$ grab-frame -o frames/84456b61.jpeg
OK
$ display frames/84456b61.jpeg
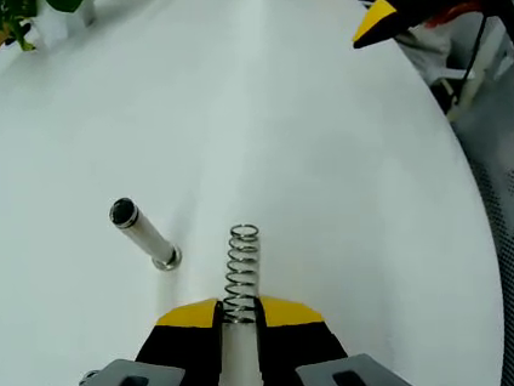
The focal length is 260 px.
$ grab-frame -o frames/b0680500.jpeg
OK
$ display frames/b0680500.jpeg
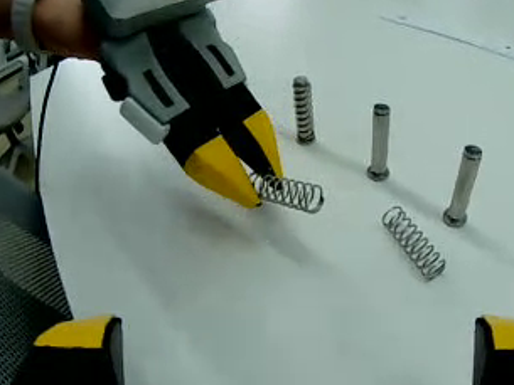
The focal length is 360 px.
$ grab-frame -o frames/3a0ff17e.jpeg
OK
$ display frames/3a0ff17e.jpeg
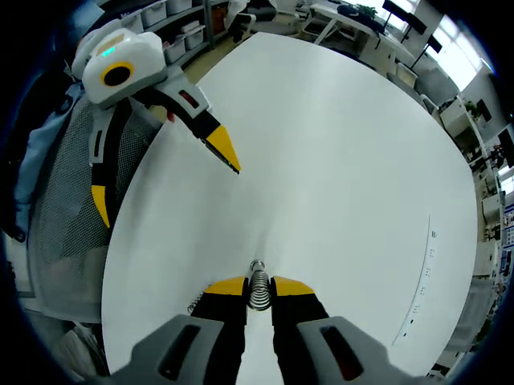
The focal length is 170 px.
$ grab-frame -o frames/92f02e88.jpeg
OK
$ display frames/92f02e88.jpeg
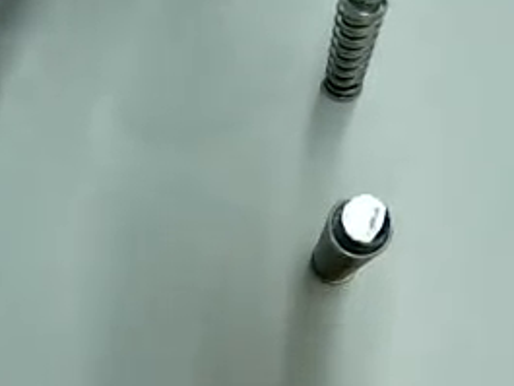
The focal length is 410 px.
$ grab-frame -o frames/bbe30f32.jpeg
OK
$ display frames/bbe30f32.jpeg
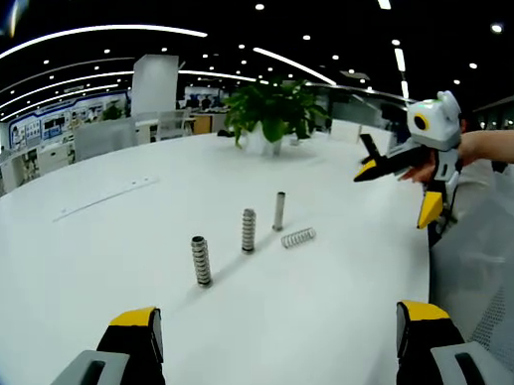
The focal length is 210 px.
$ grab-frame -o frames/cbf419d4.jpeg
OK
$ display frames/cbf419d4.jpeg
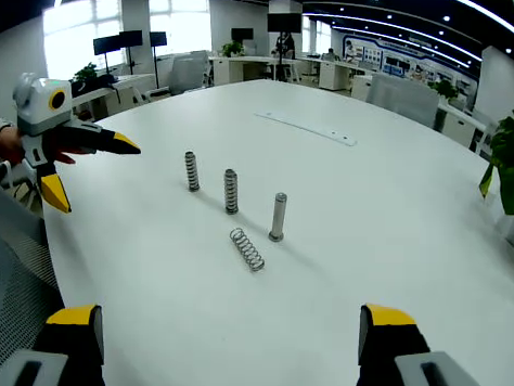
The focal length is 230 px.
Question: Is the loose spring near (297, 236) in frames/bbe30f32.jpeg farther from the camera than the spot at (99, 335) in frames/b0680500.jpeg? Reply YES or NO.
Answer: YES

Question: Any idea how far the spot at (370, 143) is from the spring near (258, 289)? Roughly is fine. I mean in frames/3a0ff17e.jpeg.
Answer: 311mm

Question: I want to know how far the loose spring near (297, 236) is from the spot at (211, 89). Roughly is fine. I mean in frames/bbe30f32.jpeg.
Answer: 6568mm

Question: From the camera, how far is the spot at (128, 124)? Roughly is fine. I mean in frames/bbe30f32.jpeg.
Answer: 1159mm

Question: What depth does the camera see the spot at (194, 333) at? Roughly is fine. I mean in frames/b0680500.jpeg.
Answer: 192mm

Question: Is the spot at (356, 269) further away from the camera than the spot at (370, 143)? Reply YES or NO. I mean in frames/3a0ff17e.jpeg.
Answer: NO

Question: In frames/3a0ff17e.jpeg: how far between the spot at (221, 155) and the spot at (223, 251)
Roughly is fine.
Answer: 120mm

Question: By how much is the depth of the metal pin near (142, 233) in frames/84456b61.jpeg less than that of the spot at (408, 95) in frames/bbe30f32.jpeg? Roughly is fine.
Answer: 4283mm

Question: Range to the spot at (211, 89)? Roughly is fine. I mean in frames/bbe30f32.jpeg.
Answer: 5803mm

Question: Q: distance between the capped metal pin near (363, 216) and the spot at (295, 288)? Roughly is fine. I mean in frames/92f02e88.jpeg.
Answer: 62mm

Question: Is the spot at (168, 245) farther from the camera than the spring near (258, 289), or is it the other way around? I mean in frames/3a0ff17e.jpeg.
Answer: the spot at (168, 245)

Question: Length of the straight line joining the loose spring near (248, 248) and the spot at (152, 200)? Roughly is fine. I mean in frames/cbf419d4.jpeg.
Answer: 167mm

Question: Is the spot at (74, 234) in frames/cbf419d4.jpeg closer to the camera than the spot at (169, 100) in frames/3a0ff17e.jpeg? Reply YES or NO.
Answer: NO

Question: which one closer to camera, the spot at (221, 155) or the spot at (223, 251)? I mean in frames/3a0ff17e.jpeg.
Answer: the spot at (221, 155)

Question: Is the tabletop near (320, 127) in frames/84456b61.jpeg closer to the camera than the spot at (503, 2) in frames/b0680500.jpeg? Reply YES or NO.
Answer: YES

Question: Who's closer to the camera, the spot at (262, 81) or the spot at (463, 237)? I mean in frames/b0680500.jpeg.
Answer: the spot at (463, 237)

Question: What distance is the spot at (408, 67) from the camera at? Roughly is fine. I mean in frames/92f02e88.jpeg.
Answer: 172mm

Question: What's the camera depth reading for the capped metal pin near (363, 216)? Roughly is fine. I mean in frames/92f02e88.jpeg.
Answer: 90mm

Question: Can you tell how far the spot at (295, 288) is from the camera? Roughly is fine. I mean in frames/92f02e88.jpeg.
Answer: 143mm

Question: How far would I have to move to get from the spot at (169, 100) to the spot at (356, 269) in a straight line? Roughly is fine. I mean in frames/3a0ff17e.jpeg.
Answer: 313mm

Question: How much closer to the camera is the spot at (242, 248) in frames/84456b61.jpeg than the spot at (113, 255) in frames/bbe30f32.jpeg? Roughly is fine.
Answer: 89mm

